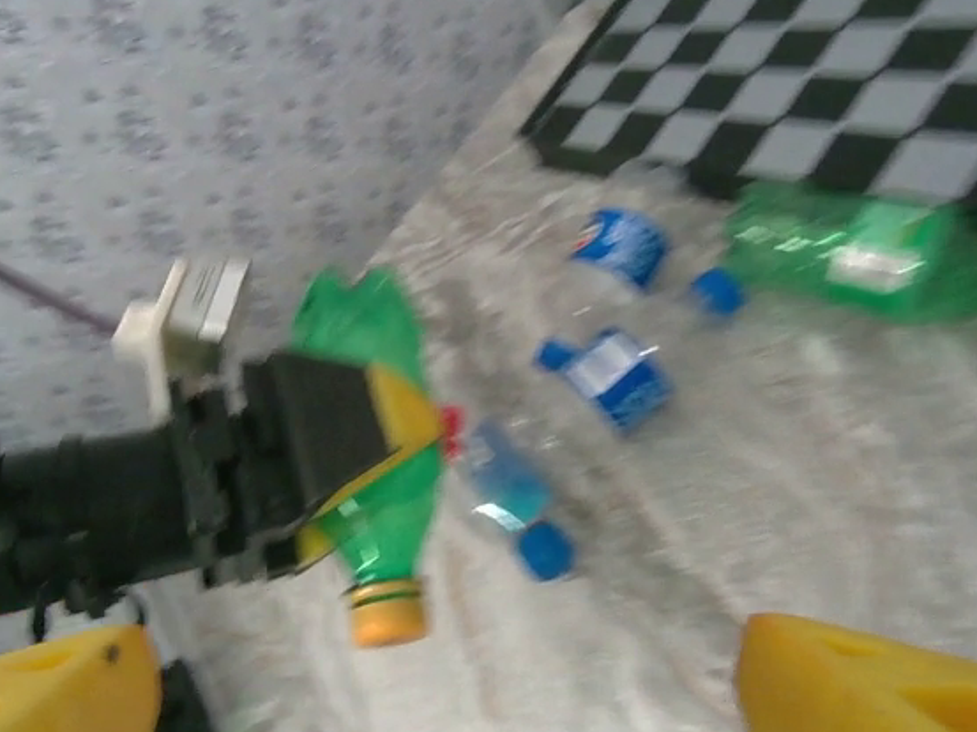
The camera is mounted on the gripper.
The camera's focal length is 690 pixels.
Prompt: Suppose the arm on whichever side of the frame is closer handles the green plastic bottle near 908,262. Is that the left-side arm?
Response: no

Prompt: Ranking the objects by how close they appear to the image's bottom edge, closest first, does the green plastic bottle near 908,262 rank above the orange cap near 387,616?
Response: no

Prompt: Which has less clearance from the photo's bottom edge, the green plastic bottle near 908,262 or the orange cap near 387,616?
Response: the orange cap

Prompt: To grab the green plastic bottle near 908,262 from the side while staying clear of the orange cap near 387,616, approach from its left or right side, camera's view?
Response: right

